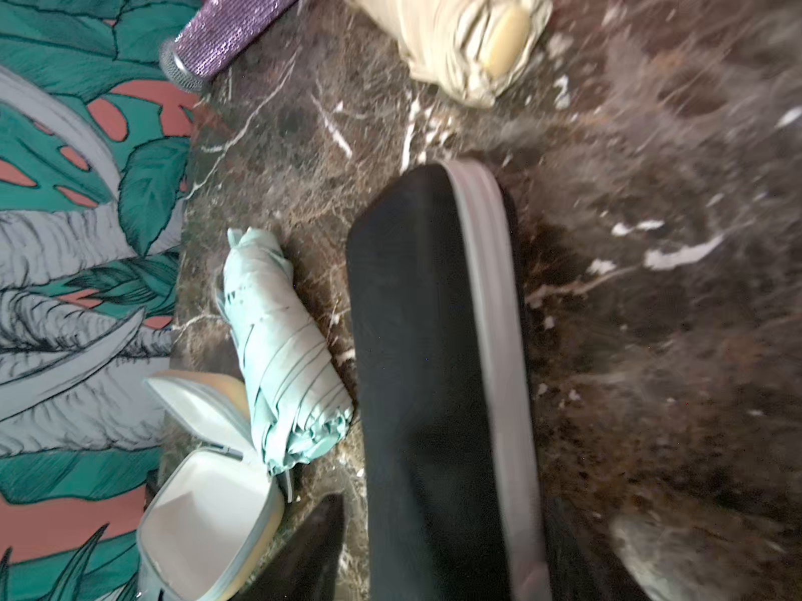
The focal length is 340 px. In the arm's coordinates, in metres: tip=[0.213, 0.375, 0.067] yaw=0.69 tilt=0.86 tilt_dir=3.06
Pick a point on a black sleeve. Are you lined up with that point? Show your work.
Black sleeve: pixel (424, 364)
Where the gripper would land if lowered straight down: (455, 496)
Offset right in the picture ≈ -0.011 m
Offset up in the picture ≈ 0.035 m
Picture right, in the arm's axes = (cos(yaw), sin(yaw)) = (cos(0.69), sin(0.69)) = (0.771, 0.637)
Picture up, in the arm's axes = (-sin(yaw), cos(yaw)) = (-0.637, 0.771)
Move = offset right × picture right + offset up × picture up = -0.011 × (0.771, 0.637) + 0.035 × (-0.637, 0.771) = (-0.031, 0.020) m
New position = tip + move = (0.213, 0.375) + (-0.031, 0.020) = (0.182, 0.395) m
Distance to move = √((-0.031)² + 0.020²) = 0.037 m
Lined up (within 0.02 m)? 0.037 ≥ 0.02, so no
